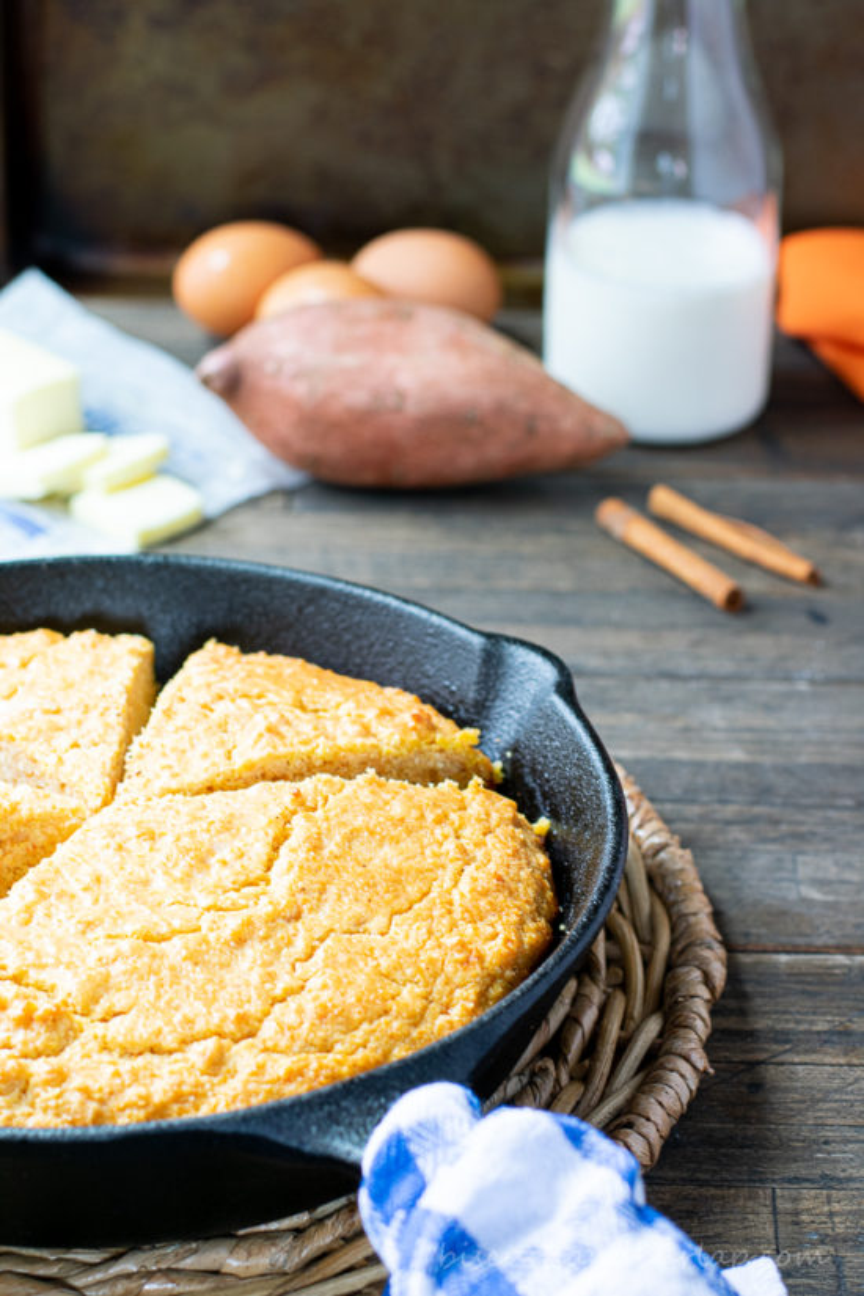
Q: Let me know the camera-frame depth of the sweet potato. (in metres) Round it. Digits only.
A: 0.85
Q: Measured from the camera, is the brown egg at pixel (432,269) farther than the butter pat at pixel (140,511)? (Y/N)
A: Y
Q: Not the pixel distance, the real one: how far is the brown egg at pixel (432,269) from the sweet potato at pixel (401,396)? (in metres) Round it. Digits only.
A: 0.13
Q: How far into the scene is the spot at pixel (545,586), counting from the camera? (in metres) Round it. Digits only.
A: 0.82
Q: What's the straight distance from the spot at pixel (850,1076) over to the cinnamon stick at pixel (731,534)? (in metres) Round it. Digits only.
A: 0.27
